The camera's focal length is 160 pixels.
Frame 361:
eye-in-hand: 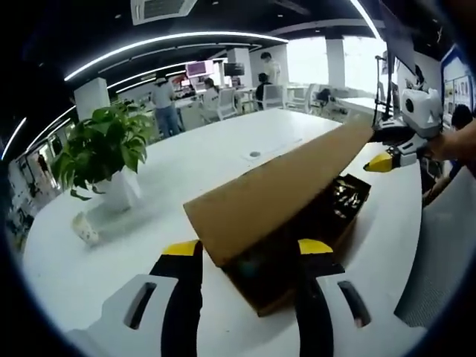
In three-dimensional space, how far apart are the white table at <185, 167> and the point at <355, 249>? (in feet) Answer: 1.9 feet.
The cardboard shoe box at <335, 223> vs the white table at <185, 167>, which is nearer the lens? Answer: The cardboard shoe box.
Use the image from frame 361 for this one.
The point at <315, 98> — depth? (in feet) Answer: 12.5 feet.
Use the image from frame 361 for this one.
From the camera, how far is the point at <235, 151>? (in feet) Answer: 2.0 feet.
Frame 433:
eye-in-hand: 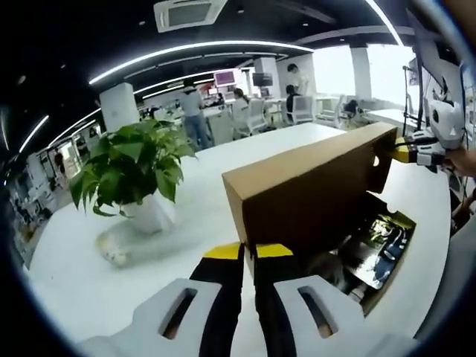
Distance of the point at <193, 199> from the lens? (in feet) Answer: 1.7 feet.
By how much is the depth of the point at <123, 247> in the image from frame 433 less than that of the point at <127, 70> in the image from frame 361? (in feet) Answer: 10.8 feet.
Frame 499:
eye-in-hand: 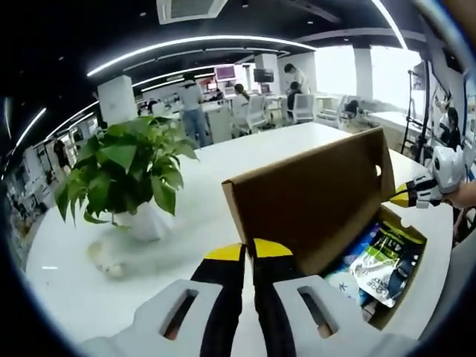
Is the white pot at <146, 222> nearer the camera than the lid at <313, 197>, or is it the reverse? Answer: The lid.
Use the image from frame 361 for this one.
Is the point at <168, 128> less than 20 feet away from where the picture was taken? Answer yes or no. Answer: Yes.
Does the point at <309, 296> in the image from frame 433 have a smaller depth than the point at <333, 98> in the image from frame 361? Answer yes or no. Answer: Yes.
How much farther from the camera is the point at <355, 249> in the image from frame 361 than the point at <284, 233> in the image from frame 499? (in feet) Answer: 0.3 feet.
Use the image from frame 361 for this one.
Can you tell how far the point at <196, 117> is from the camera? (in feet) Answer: 9.9 feet.
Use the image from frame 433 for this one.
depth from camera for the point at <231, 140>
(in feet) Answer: 10.9 feet.
